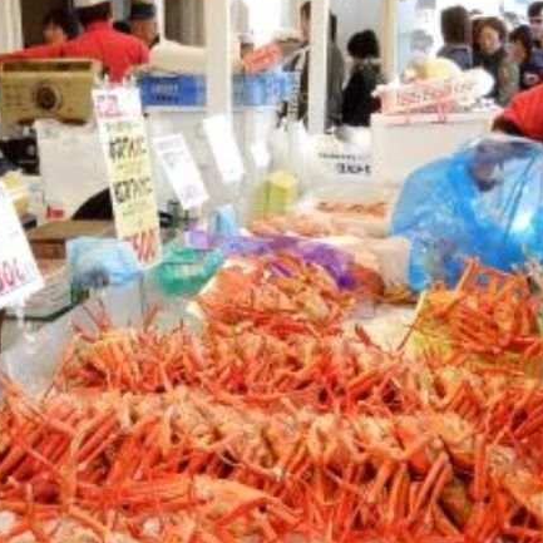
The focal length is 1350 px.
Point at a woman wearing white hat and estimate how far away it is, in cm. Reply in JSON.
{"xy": [84, 43], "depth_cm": 484.4}
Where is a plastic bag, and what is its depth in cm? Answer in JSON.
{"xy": [482, 208], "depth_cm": 310.7}
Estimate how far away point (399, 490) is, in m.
2.037
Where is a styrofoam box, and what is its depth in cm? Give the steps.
Location: (421, 141)
Opposite edges: (373, 153), (497, 115)
Size in pixels = sqrt((497 - 373)^2 + (153 - 115)^2) = 130 px
Physical size: about 39.6 cm
Distance from the camera = focal length * physical size / size in pixels = 1350 * 39.6 / 130 = 411.2 cm
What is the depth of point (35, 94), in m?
4.257
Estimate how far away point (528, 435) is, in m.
2.217
